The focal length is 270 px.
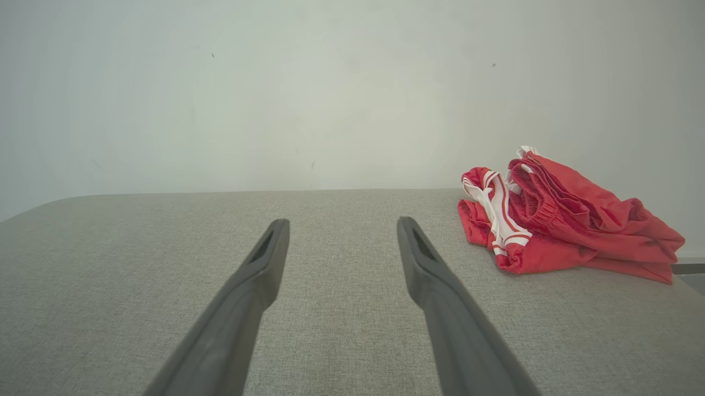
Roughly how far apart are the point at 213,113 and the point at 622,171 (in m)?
0.943

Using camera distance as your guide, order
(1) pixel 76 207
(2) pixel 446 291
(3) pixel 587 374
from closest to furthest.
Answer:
(2) pixel 446 291, (3) pixel 587 374, (1) pixel 76 207

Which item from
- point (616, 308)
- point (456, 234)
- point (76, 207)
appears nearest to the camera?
point (616, 308)

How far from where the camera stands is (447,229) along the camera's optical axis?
1.169 ft

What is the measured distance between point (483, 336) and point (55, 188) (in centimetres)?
109.5

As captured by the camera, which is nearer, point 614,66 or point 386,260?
point 386,260

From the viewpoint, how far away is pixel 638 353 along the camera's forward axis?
204mm

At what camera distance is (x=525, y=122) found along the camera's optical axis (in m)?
0.571

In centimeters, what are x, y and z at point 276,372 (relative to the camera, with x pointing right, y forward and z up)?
(-5.7, 20.2, -11.6)

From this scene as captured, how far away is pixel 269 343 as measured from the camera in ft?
0.726

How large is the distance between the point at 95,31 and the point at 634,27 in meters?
1.088

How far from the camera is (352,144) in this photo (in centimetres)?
62.0

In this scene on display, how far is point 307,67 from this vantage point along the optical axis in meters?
0.552

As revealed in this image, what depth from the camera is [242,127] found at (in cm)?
61.7

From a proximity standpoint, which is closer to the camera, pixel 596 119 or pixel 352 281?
pixel 352 281

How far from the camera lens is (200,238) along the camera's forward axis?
0.349 m

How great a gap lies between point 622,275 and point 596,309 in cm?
7.6

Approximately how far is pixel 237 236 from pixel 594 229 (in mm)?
405

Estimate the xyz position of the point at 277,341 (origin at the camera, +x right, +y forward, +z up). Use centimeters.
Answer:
(-6.2, 22.2, -10.1)

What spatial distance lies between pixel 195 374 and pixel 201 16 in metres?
0.693

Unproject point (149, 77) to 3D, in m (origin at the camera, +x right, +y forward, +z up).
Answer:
(-0.448, 0.581, 0.312)

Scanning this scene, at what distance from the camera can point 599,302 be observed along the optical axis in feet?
0.812

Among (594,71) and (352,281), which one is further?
(594,71)
